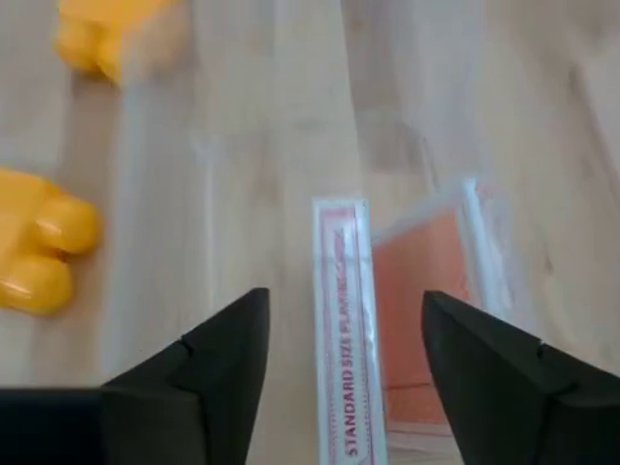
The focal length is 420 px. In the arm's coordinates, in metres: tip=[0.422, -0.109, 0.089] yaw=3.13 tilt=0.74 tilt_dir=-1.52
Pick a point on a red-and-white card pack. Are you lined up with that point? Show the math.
Red-and-white card pack: at (344, 339)
Where the gripper would land if lowered vertically: (345, 322)
Error right in the picture ≈ -0.001 m
Error up in the picture ≈ -0.006 m
Picture right, in the arm's axes = (cos(yaw), sin(yaw)) = (cos(3.13), sin(3.13)) = (-1.000, 0.012)
Picture up, in the arm's axes = (-sin(yaw), cos(yaw)) = (-0.012, -1.000)
Move = error right × picture right + error up × picture up = -0.001 × (-1.000, 0.012) + (-0.006) × (-0.012, -1.000) = (0.001, 0.006) m
New position = tip + move = (0.422, -0.109) + (0.001, 0.006) = (0.423, -0.103) m
Length of the move = √(0.001² + 0.006²) = 0.006 m
Lined up (within 0.02 m)? 0.006 < 0.02, so yes
